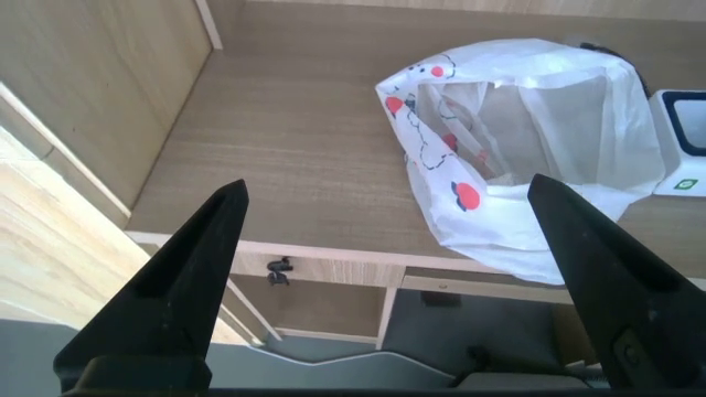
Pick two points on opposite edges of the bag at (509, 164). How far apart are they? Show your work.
Actual span: about 28.2 cm
Edge pixels: (416, 198), (650, 115)
Span in the image = sqrt((650 - 416)^2 + (198 - 115)^2) = 248 px
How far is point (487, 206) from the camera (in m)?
0.302
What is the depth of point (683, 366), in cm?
6.9
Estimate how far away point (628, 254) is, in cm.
8.8
